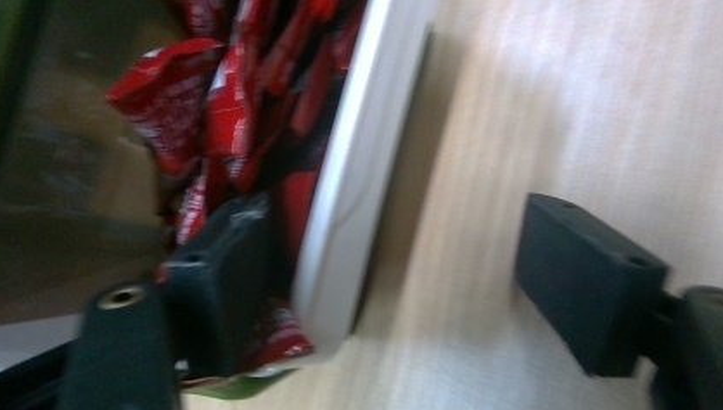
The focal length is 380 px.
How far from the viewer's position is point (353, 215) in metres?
0.11

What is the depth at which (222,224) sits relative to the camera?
0.272 ft

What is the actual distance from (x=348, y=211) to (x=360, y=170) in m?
0.01

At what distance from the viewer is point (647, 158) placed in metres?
0.10

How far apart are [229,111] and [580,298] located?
0.09 metres

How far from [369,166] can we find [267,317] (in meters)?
0.05

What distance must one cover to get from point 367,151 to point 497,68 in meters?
0.07

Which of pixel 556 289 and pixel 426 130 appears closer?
pixel 556 289

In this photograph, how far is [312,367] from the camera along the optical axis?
0.591 ft

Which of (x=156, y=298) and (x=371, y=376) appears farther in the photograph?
(x=371, y=376)

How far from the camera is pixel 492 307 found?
12.4 centimetres

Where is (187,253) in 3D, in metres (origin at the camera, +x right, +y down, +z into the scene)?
(-0.033, 0.009, 0.070)

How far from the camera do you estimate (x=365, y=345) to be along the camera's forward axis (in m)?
0.16

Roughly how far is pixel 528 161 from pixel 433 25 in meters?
0.08

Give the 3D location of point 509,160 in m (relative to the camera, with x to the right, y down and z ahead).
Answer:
(0.051, -0.015, 0.129)

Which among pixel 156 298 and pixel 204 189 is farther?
pixel 204 189

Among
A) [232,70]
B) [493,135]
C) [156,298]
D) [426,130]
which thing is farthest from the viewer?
[426,130]

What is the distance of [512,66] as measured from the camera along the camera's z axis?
13.4 centimetres

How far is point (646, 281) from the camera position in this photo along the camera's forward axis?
61 millimetres

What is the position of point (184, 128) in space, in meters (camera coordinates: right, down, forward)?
(-0.044, -0.019, 0.094)

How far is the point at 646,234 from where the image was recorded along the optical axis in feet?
0.32

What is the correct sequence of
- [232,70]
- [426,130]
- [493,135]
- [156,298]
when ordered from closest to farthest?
[156,298]
[232,70]
[493,135]
[426,130]

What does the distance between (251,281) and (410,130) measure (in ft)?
0.34
